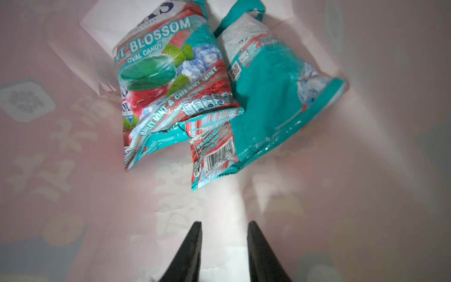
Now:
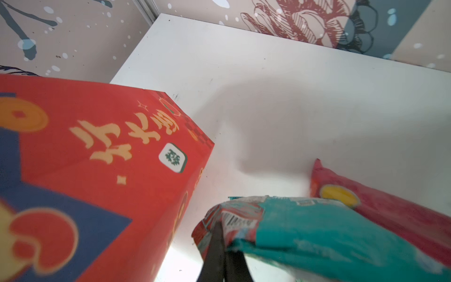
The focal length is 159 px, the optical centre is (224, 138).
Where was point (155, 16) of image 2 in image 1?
out of view
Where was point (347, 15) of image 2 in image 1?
out of view
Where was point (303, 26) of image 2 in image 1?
out of view
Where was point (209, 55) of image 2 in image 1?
out of view
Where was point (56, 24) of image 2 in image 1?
out of view
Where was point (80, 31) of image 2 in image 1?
out of view
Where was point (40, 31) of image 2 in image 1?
out of view
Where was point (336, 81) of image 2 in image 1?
out of view
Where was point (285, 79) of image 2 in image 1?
out of view
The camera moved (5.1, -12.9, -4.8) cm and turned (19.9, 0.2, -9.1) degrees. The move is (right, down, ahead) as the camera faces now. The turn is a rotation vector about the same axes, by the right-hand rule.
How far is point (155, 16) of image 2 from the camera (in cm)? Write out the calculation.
In image 1: out of view, so can't triangulate
Depth by eye ≈ 52.5 cm
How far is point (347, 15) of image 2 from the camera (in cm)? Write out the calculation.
In image 1: out of view, so can't triangulate
Depth by eye ≈ 27.1 cm
